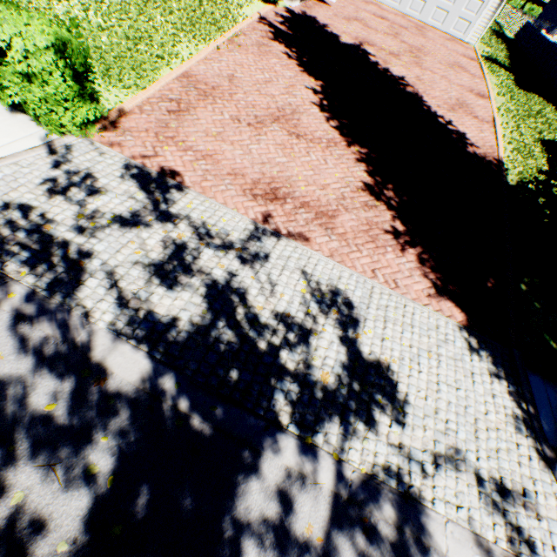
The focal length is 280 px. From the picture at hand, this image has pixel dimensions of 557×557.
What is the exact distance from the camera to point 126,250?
180 inches

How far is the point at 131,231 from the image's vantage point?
15.7 feet

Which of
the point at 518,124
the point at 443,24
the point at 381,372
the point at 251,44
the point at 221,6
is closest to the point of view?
the point at 381,372

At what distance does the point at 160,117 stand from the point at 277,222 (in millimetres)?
3990

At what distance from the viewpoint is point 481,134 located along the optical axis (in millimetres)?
9938

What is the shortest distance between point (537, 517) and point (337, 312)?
3893 millimetres

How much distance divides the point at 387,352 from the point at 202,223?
4113mm

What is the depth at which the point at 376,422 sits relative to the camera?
13.3 feet

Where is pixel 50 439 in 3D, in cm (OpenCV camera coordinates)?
(-250, 176, 306)

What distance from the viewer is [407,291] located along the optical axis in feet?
18.9

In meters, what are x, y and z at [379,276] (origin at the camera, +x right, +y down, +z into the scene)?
(2.12, -0.05, 5.82)

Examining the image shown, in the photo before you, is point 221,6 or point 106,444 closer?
point 106,444

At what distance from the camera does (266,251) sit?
5.39 meters

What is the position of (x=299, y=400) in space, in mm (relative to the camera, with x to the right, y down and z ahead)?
(302, 1734, 3949)

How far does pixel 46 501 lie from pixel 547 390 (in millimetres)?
7699

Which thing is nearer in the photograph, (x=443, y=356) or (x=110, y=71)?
(x=443, y=356)

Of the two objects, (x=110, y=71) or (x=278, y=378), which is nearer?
(x=278, y=378)

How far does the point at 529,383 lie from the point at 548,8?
76.1 m

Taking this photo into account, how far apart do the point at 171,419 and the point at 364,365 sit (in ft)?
9.59

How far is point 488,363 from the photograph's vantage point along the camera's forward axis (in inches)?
207

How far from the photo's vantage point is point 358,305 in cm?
522

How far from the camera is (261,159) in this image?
6789 millimetres

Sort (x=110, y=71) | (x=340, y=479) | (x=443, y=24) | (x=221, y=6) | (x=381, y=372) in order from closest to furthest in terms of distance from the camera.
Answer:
(x=340, y=479)
(x=381, y=372)
(x=110, y=71)
(x=221, y=6)
(x=443, y=24)
